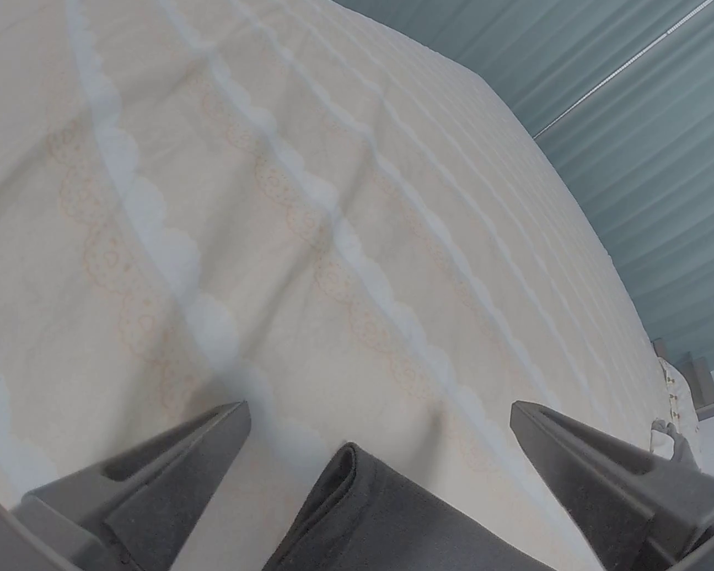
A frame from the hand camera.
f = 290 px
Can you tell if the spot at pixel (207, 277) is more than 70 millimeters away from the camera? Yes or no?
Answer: Yes.
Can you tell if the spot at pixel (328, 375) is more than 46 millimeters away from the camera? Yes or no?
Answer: Yes.
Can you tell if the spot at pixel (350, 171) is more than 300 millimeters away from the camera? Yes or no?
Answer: No.
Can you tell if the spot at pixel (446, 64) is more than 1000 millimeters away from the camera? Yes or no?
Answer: No.
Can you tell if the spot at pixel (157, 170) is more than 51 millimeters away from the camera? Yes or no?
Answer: Yes.
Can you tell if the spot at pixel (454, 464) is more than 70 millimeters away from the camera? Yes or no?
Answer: Yes.
